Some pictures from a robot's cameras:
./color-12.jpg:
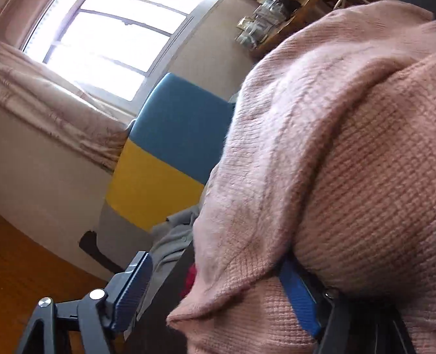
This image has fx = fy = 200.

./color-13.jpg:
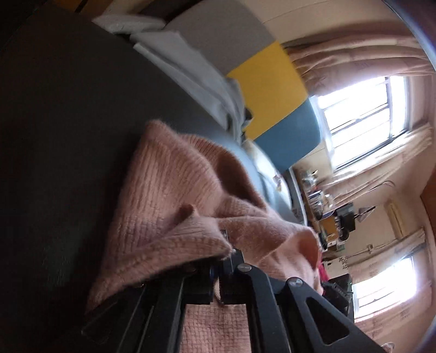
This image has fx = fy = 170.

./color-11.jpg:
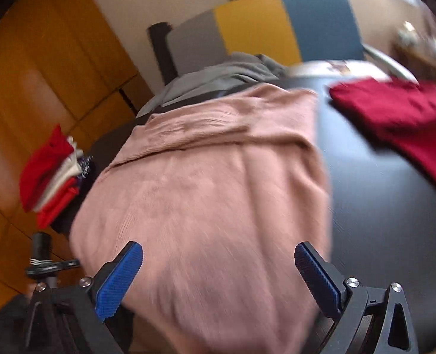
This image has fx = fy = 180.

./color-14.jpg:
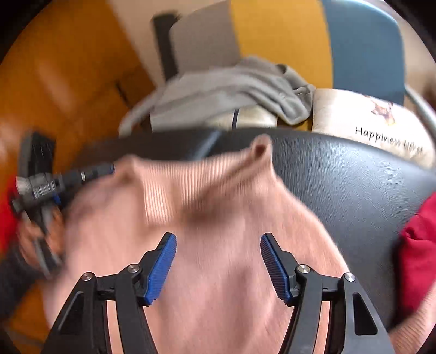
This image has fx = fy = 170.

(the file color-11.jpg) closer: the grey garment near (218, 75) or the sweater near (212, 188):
The sweater
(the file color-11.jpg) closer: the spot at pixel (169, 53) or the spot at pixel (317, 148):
The spot at pixel (317, 148)
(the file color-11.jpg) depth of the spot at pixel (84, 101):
960 millimetres
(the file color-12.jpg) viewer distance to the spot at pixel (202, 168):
964 millimetres
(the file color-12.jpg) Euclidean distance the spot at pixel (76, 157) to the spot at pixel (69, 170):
110 millimetres
